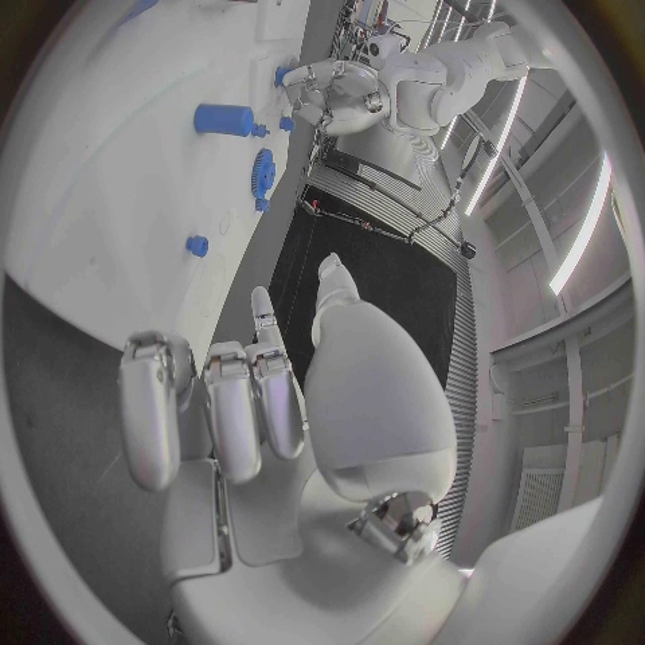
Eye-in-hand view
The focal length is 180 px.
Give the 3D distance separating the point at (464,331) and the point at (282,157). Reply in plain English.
As the crow flies, the point at (464,331) to the point at (282,157) is 169.2 cm.
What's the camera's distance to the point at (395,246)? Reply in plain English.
The range from the camera to the point at (395,246) is 112.7 cm.
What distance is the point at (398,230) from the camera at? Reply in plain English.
The depth of the point at (398,230) is 111.2 cm.
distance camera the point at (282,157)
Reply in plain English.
The distance from the camera to the point at (282,157) is 30.9 cm.
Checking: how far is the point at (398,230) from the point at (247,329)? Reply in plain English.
The point at (398,230) and the point at (247,329) sit about 111.6 cm from each other.
